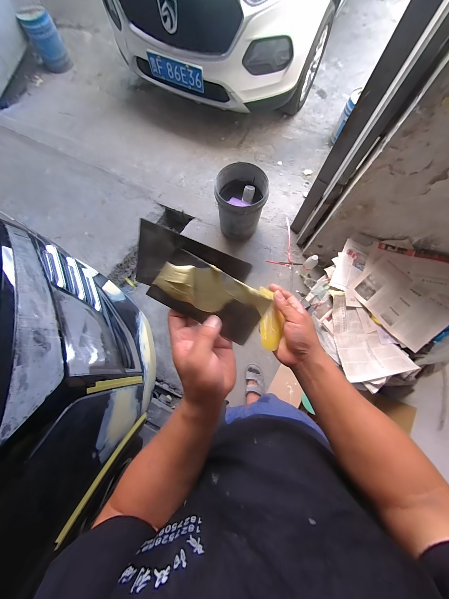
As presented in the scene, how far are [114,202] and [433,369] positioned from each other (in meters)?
2.22

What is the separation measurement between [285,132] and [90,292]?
7.657 feet

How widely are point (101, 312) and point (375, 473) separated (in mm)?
793

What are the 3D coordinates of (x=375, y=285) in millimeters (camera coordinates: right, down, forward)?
(722, -67, 1004)

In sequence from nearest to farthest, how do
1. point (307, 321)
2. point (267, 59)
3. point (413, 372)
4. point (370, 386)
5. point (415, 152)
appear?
point (307, 321) → point (415, 152) → point (370, 386) → point (413, 372) → point (267, 59)

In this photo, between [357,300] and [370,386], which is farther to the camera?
[357,300]

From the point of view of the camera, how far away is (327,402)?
0.998ft

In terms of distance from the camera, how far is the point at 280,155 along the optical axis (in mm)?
1997

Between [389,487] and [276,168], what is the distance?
2212mm

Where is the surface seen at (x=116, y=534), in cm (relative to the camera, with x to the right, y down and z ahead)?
(-11.7, 25.3, 22.5)

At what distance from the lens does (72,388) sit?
0.61 m

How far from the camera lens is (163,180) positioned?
164.9cm

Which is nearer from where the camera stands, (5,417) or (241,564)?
(241,564)

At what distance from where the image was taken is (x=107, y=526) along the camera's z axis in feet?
0.77

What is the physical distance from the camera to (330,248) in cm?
125.2

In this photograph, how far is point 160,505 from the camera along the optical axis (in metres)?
0.25

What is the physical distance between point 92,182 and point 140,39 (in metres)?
1.07

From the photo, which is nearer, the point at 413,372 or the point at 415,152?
the point at 415,152

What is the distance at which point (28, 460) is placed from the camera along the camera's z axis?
0.38 metres

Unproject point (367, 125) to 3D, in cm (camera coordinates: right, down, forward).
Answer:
(56.5, -68.6, 82.7)

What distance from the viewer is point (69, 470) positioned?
1.525 feet

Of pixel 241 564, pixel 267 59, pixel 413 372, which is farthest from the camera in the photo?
pixel 267 59

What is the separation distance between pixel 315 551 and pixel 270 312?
0.25 m
